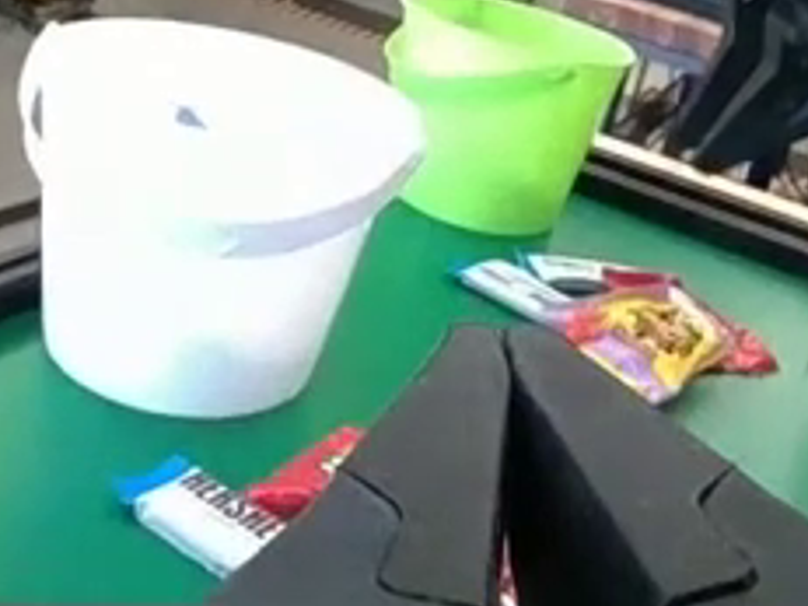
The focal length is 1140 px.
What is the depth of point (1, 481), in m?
0.36
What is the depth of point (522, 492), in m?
0.09
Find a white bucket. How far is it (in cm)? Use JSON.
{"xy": [253, 187], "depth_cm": 37.8}
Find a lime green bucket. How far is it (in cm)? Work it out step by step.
Position in the image: (512, 71)
Endpoints: (390, 78), (587, 148)
Apparent size = √((587 - 390)² + (148 - 78)²) = 209 px
True size ≈ 12.6 cm
Distance = focal length × true size / apparent size = 1140 × 12.6 / 209 = 68.7 cm
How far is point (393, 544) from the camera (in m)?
0.06
